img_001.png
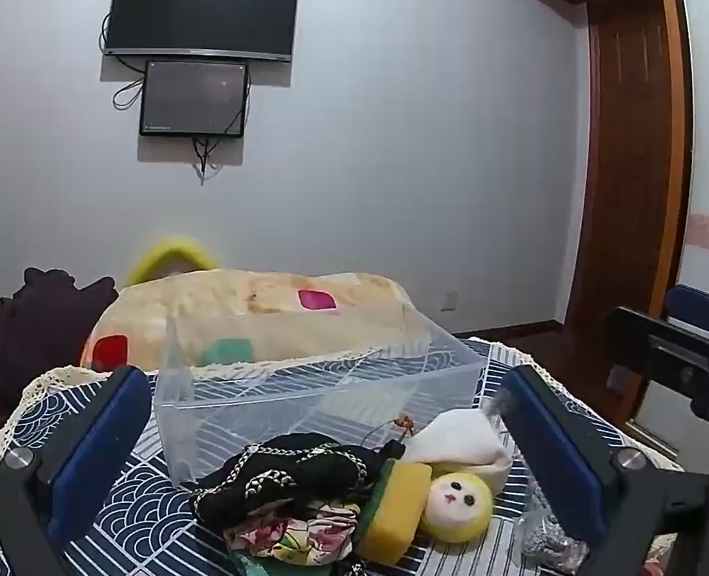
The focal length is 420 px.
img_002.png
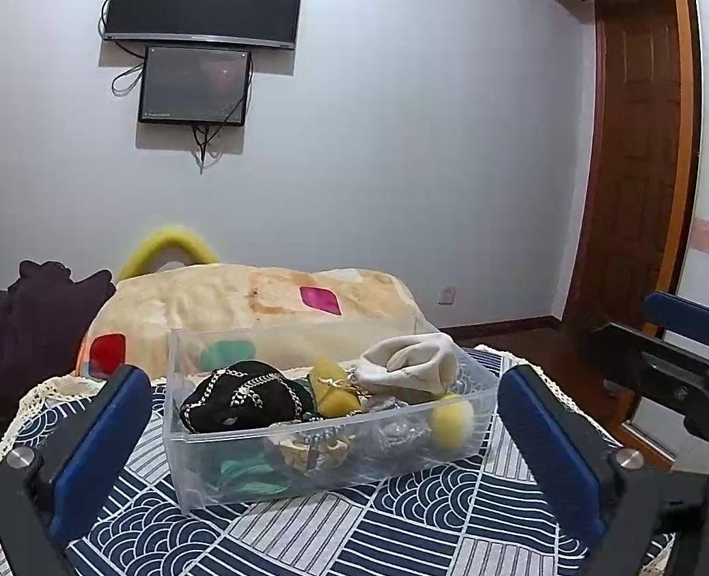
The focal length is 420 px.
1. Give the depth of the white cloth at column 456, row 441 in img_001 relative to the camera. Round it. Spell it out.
Twenty-eight centimetres
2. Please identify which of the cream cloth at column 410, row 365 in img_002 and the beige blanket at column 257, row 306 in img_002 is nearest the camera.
The cream cloth
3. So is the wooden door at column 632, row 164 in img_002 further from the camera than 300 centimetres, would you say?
No
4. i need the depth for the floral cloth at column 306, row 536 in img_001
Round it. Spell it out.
Nineteen centimetres
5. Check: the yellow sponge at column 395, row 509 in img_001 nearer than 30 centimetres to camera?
Yes
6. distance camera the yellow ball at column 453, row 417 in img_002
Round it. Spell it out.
Thirty-one centimetres
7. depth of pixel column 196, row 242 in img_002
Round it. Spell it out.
One hundred fifty-four centimetres
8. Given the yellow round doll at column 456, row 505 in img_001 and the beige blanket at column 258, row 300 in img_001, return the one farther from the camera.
The beige blanket
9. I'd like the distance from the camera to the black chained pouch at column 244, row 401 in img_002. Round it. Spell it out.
Twenty-eight centimetres
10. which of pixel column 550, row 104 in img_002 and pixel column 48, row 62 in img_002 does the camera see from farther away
Pixel column 550, row 104 in img_002
